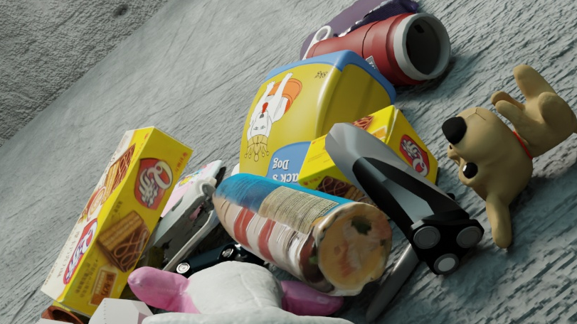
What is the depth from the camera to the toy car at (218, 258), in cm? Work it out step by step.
Opposite edges: (174, 271), (261, 259)
Actual span across the view ≈ 9.7 cm
Apparent span = √((261 - 174)² + (271 - 259)²) = 88 px
Focal length ≈ 650 px
Distance = focal length × actual span / apparent span = 650 × 9.7 / 88 = 71.6 cm
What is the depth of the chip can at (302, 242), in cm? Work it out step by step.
Opposite edges: (212, 202), (391, 249)
Actual span across the view ≈ 17.0 cm
Apparent span = √((391 - 212)² + (249 - 202)²) = 185 px
Distance = focal length × actual span / apparent span = 650 × 17.0 / 185 = 59.7 cm
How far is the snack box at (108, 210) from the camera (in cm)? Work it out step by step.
Opposite edges: (164, 132), (72, 310)
Actual span across the view ≈ 24.5 cm
Apparent span = √((164 - 72)² + (310 - 132)²) = 200 px
Distance = focal length × actual span / apparent span = 650 × 24.5 / 200 = 79.6 cm
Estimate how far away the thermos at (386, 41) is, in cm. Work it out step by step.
Opposite edges: (303, 58), (435, 16)
Actual span across the view ≈ 17.6 cm
Apparent span = √((435 - 303)² + (58 - 16)²) = 139 px
Distance = focal length × actual span / apparent span = 650 × 17.6 / 139 = 82.3 cm
